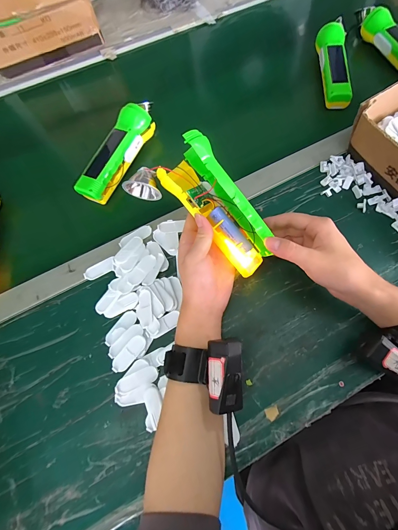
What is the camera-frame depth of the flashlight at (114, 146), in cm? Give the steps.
Opposite edges: (150, 102), (89, 200)
True size across the view ≈ 18.3 cm
Size in pixels = √((150 - 89)² + (200 - 102)²) = 115 px
Focal length ≈ 260 px
Distance from the camera = focal length × true size / size in pixels = 260 × 18.3 / 115 = 41.4 cm
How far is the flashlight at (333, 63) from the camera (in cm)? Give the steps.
Opposite edges: (329, 22), (338, 109)
True size across the view ≈ 16.2 cm
Size in pixels = √((338 - 329)² + (109 - 22)²) = 87 px
Distance from the camera = focal length × true size / size in pixels = 260 × 16.2 / 87 = 48.4 cm
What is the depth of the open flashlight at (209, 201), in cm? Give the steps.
Opposite edges: (142, 168), (265, 256)
True size across the view ≈ 17.9 cm
Size in pixels = √((265 - 142)² + (256 - 168)²) = 151 px
Distance from the camera = focal length × true size / size in pixels = 260 × 17.9 / 151 = 30.8 cm
